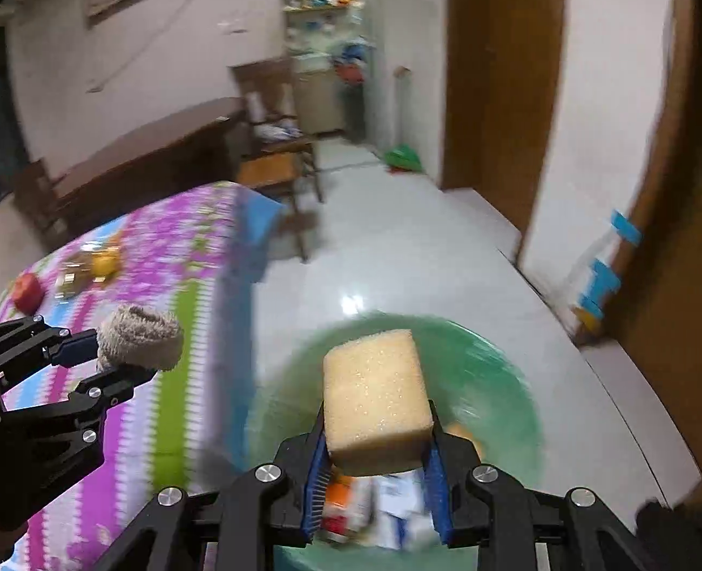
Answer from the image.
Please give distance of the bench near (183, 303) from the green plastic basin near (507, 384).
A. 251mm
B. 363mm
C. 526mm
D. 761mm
B
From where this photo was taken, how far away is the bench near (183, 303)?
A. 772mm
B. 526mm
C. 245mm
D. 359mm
D
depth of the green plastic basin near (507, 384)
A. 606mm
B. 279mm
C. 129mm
B
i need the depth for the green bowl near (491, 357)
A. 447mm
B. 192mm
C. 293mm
C
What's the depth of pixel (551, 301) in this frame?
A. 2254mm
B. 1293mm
B
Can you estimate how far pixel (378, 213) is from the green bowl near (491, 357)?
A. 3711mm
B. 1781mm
B
